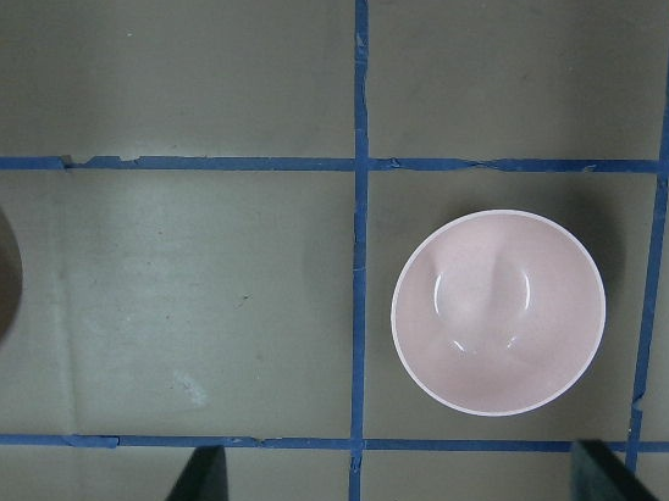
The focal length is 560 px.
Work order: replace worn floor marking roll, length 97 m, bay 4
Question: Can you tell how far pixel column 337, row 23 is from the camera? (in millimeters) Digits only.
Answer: 422

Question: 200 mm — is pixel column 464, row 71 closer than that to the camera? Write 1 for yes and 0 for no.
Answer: 0

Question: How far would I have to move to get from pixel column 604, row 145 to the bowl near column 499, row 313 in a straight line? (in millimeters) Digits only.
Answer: 155

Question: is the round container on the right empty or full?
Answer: empty

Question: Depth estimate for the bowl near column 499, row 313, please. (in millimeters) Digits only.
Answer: 454

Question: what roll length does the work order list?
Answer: 97 m

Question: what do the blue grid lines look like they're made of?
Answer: They look like strips of blue adhesive tape.

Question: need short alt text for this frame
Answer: Pink bowl on a grey surface

